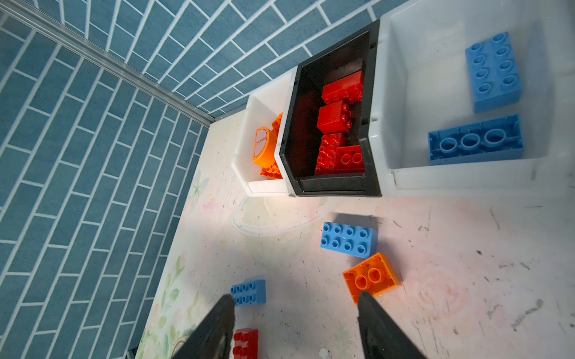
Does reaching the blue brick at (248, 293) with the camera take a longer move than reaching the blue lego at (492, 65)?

yes

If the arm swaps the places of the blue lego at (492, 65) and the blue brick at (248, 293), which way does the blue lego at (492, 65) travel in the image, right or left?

left

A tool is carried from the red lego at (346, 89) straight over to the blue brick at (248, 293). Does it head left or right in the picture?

left

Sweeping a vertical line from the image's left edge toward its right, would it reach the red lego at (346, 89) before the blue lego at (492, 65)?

yes

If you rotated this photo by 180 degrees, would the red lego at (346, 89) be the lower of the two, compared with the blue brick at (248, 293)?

yes

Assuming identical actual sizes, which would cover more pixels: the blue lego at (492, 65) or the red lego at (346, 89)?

the blue lego

